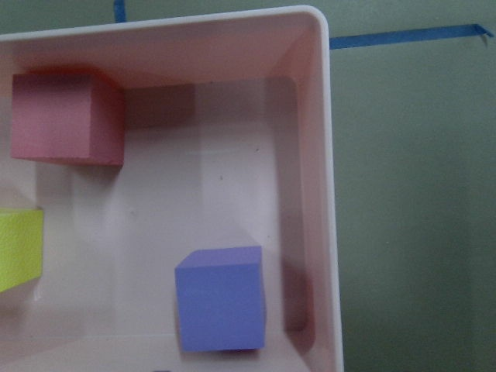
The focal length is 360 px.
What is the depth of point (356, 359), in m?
0.312
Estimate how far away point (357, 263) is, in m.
0.312
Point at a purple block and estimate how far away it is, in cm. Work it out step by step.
Location: (220, 298)
Opposite edges: (177, 302), (264, 296)
Size in pixels = √((264 − 177)² + (302 − 296)²) = 87 px
Real size ≈ 6.3 cm
Distance from the camera = focal length × real size / size in pixels = 360 × 6.3 / 87 = 26.1 cm
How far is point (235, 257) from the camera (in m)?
0.278
